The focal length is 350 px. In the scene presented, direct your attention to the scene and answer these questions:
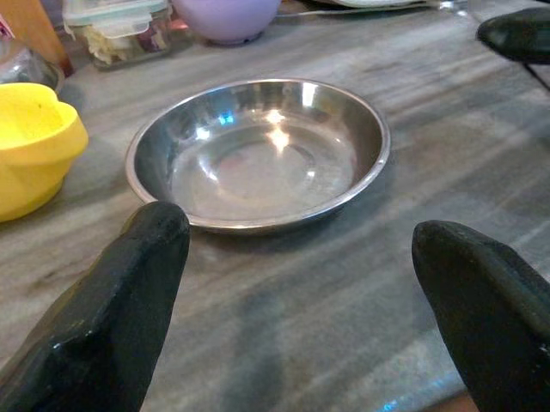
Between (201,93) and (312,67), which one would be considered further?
(312,67)

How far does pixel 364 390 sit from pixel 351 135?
0.158m

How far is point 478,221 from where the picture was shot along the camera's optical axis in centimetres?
18.4

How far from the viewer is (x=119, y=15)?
360 mm

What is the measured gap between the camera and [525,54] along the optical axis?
22.0 centimetres

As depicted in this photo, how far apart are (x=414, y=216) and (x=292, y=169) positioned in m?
0.079

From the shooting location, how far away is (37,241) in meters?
0.201

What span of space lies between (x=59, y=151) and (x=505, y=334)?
213 millimetres

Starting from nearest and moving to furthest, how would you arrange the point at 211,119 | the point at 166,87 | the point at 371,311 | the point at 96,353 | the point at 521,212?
the point at 96,353, the point at 371,311, the point at 521,212, the point at 211,119, the point at 166,87

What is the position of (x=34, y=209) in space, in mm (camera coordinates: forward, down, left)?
(215, 3, 150)

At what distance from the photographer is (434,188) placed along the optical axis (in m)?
0.204

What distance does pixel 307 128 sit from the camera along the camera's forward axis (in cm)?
24.6

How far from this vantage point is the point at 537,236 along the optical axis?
174mm

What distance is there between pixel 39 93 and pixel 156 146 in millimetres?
84

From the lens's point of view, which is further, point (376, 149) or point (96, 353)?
point (376, 149)

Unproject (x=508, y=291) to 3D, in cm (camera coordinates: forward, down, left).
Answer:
(6.6, 1.6, -4.4)

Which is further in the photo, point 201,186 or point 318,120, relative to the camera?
point 318,120

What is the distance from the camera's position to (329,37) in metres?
0.399

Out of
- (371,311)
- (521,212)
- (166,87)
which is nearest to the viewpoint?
(371,311)

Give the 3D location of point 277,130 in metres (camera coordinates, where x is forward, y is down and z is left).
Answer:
(0.247, -0.053, 0.000)

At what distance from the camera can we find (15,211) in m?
0.200

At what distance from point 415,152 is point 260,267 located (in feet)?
0.430
